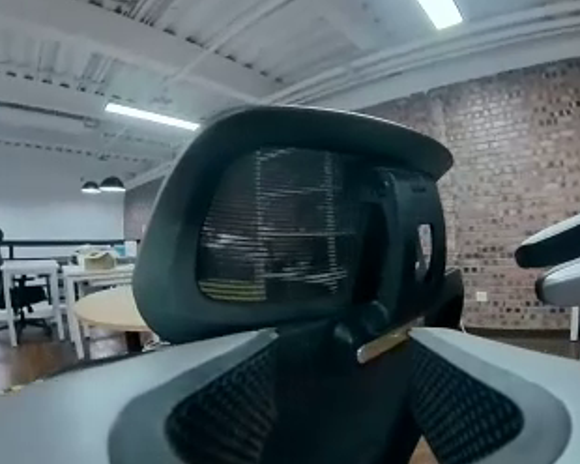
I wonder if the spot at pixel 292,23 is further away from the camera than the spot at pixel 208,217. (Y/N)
Y

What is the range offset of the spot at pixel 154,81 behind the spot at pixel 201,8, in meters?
1.24 m

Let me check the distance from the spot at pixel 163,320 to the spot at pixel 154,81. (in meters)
4.05 m

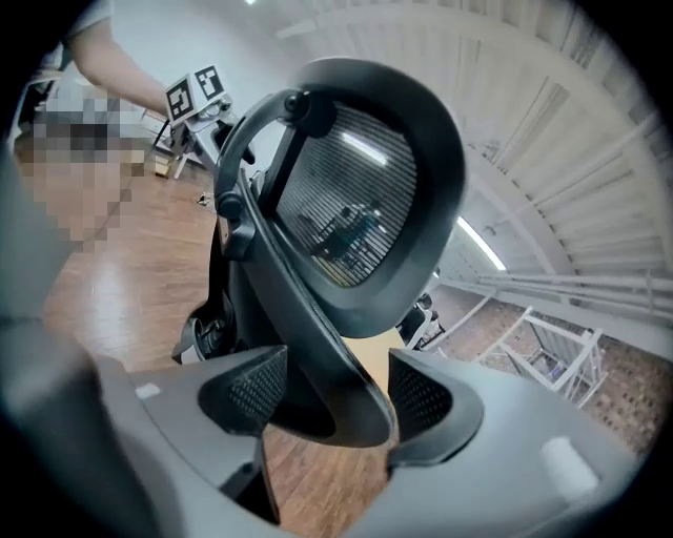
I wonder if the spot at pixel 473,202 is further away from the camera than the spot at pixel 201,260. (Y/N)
Y

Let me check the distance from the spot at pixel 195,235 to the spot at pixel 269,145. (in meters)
2.61 m

